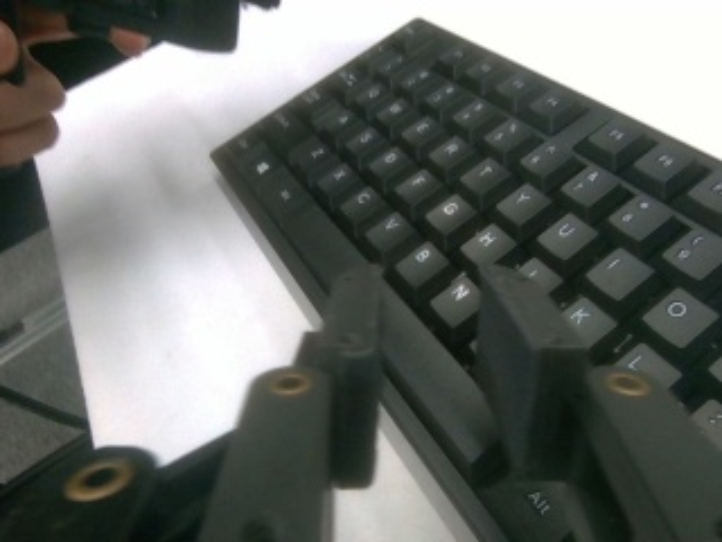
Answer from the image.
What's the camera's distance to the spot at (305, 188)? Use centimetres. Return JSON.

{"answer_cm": 20.3}

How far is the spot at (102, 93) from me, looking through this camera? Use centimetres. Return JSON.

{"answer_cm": 34.1}

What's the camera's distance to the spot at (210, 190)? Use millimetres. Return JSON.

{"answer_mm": 243}

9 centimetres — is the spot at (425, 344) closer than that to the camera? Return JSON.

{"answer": false}

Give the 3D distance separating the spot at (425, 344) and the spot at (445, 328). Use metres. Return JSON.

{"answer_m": 0.008}

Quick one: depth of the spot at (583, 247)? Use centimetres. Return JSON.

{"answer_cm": 13.9}

